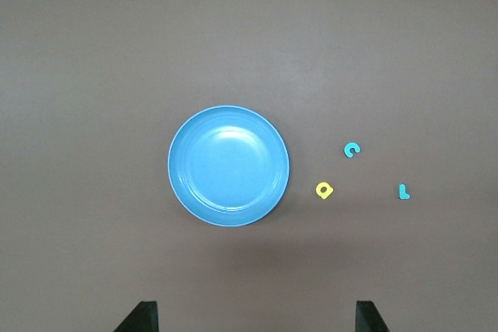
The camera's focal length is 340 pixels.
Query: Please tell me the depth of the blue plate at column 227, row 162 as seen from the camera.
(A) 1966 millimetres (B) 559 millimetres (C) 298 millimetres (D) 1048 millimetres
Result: B
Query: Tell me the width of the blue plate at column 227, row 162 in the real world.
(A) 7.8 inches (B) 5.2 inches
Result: A
